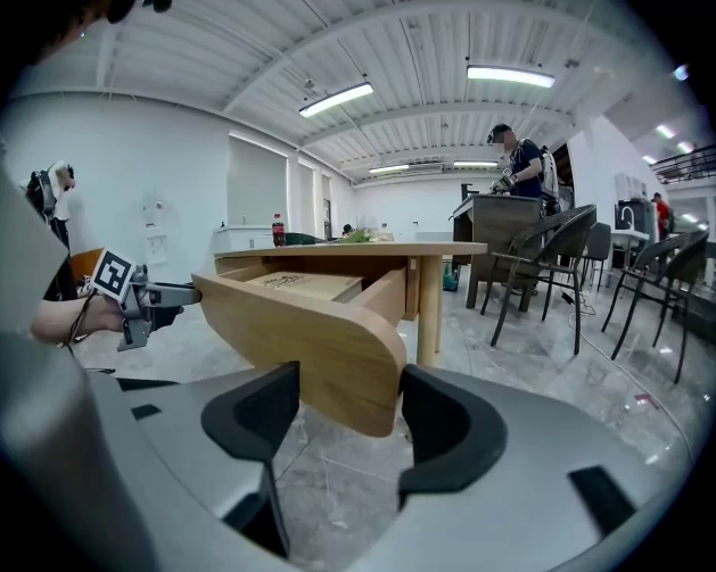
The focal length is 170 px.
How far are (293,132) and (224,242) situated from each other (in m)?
2.85

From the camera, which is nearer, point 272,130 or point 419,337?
point 419,337

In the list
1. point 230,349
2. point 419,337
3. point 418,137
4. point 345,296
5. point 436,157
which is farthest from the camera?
point 436,157

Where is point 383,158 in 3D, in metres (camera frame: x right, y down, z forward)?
(0.717, -3.531, 4.116)

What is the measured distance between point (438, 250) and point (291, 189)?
13.868ft

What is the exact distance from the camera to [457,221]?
1553 millimetres

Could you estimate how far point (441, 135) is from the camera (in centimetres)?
299.6

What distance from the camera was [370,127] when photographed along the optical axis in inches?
113.59

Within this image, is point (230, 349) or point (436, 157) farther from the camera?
point (436, 157)

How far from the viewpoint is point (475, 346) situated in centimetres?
68.5

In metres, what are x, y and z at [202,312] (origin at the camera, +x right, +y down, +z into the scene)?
(-1.258, 0.217, 1.095)

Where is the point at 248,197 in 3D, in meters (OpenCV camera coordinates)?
(-1.976, -1.615, 2.596)

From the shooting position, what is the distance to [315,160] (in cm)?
399.7

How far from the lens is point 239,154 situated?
2.23m

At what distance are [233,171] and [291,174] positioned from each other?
1450 millimetres

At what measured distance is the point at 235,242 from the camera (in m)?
2.00

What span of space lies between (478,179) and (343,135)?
12.566ft

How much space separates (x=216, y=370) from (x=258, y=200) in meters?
3.30

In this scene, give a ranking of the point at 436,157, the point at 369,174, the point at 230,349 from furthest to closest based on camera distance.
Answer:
the point at 369,174, the point at 436,157, the point at 230,349

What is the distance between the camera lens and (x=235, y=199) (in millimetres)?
2365

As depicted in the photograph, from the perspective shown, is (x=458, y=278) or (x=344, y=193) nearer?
(x=458, y=278)

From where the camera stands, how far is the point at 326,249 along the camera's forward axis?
0.27 metres

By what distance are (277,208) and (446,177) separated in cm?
460.6
